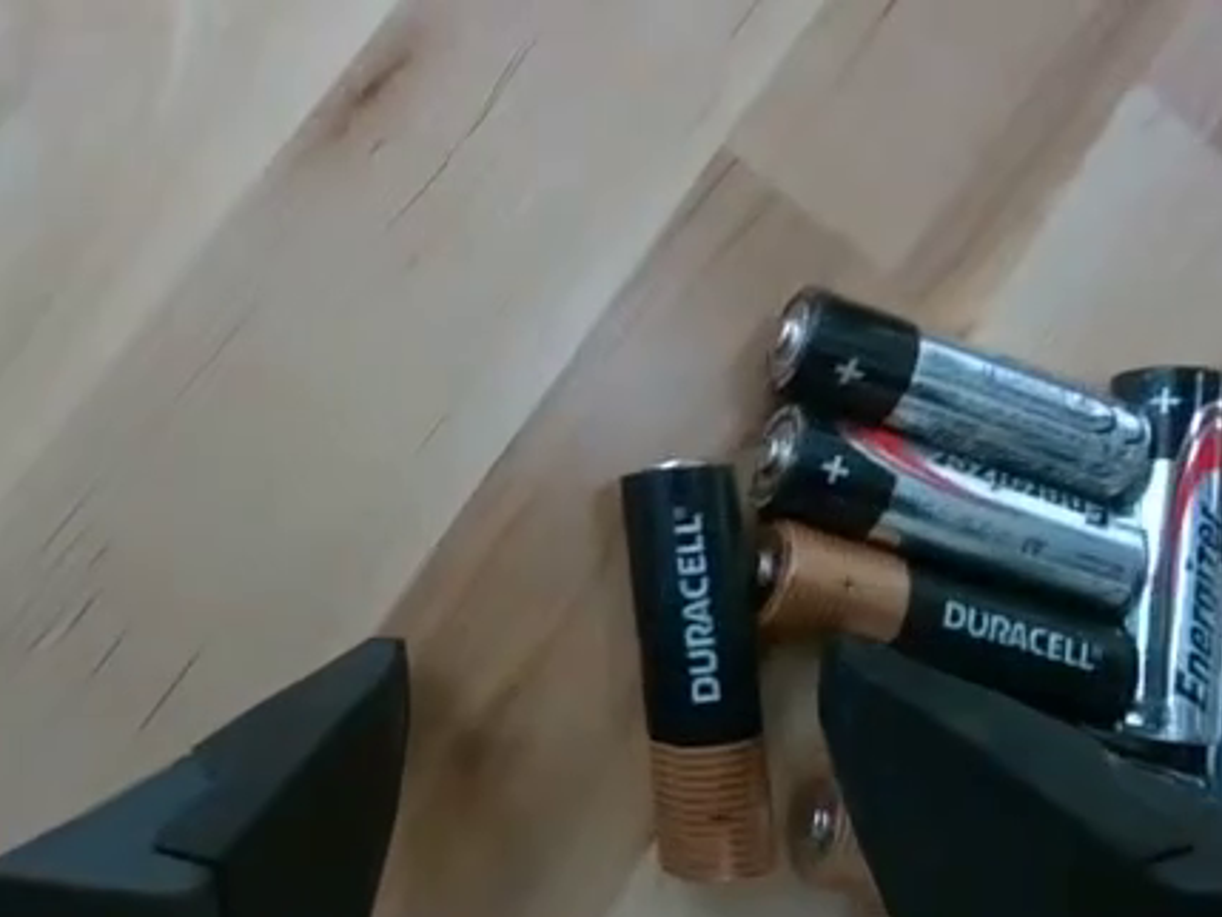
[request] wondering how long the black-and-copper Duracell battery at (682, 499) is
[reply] Roughly 48mm at its longest.
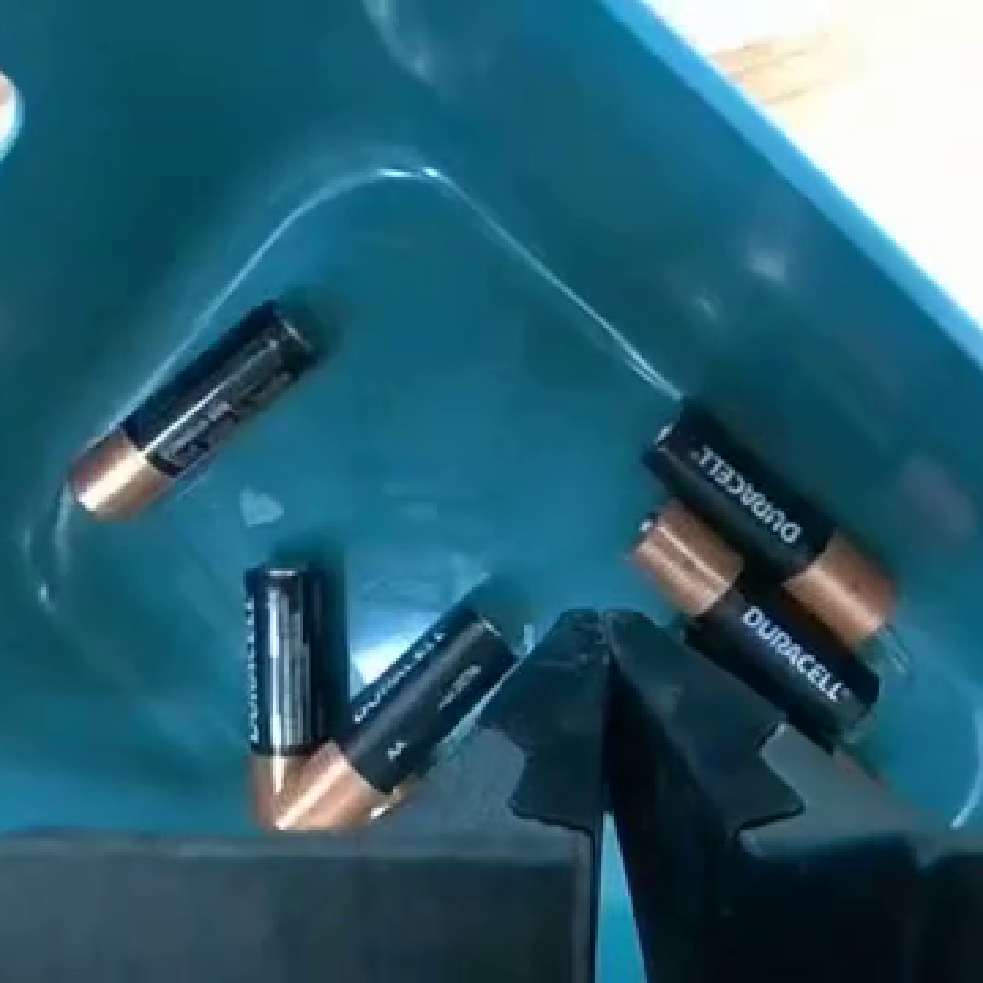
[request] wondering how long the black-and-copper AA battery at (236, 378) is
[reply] Roughly 46mm at its longest.
